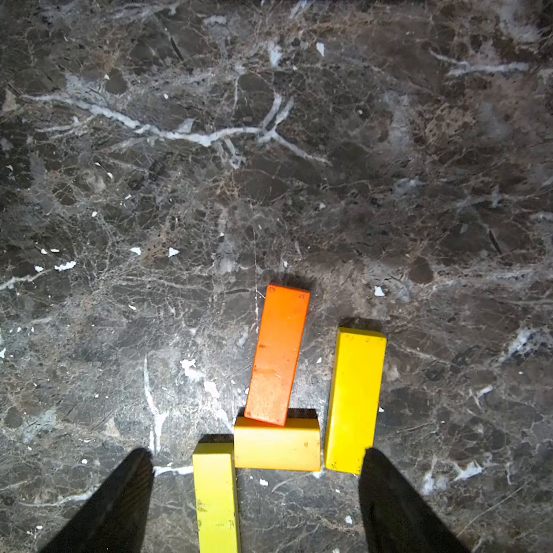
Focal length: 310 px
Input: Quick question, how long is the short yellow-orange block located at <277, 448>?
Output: 2.3 in
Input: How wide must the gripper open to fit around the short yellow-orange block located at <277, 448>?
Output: 1.1 in
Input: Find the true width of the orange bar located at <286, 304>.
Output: 1.1 in
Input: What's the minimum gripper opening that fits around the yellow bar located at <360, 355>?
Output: 1.2 in
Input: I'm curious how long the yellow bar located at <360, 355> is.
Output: 3.6 in
